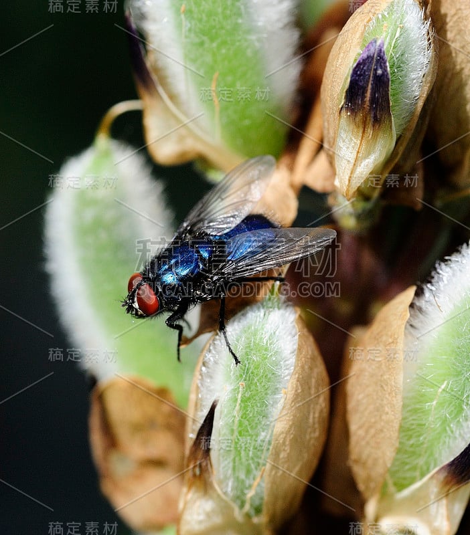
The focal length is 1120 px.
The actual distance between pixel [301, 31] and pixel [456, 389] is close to 0.03 m.
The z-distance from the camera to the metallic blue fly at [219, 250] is 0.08 m.
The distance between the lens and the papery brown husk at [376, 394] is 0.07 m.
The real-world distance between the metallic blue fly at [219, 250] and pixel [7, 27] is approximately 0.04 m.
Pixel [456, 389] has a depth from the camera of 0.07 m.
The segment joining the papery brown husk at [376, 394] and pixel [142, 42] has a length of 0.03 m.
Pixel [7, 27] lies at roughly 0.11 m from the camera.
